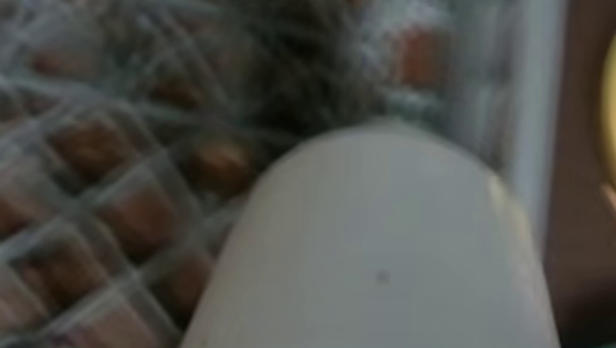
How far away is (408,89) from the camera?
296mm

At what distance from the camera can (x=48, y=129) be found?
0.262 meters

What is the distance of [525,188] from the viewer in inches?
7.73

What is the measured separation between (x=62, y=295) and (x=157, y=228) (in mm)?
48

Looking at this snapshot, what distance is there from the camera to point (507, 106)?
0.680 feet

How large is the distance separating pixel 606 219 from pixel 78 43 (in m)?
0.284

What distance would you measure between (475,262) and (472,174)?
0.077 feet

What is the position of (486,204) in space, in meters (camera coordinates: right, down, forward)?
(0.032, 0.005, 0.100)

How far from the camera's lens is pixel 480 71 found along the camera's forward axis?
24.7cm

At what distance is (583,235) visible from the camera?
11.91 inches

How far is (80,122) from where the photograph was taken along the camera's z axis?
0.266 meters

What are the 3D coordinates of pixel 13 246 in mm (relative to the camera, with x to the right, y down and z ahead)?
(-122, 31, 251)

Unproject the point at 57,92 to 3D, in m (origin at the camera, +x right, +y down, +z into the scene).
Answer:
(-0.109, -0.035, 0.265)

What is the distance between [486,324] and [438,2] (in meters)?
0.257

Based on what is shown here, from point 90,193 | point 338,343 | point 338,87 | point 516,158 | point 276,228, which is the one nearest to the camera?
point 338,343

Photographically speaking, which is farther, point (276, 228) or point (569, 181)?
point (569, 181)

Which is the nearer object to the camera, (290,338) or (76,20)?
(290,338)

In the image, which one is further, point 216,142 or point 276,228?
point 216,142

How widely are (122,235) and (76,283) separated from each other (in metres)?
0.027

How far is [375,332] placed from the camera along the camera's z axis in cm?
7.1

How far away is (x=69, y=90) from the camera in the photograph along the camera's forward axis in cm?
26.6

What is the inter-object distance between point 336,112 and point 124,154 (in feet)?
0.326

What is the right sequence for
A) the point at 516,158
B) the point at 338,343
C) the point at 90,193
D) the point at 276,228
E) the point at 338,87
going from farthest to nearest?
the point at 338,87, the point at 90,193, the point at 516,158, the point at 276,228, the point at 338,343
